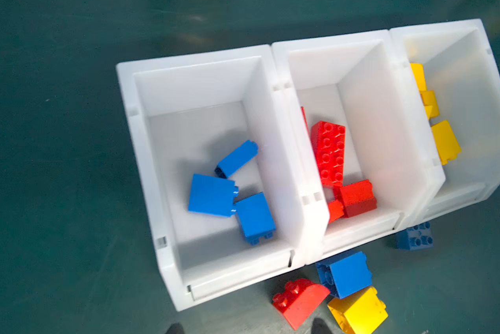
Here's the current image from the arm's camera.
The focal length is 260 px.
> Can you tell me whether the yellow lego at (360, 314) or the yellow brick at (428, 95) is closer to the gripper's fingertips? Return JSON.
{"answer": "yellow lego"}
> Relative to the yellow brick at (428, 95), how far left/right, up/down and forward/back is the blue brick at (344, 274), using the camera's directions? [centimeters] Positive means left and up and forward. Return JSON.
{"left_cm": 13.2, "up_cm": -18.1, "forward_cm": -7.4}
